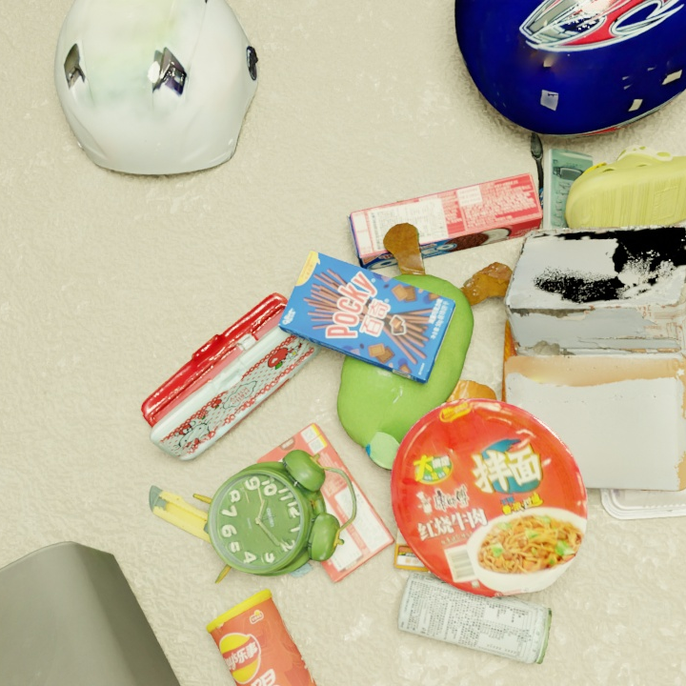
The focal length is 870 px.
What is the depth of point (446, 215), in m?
0.938
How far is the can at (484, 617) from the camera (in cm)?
86.6
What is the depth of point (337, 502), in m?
0.904
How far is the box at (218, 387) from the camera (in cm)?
91.4
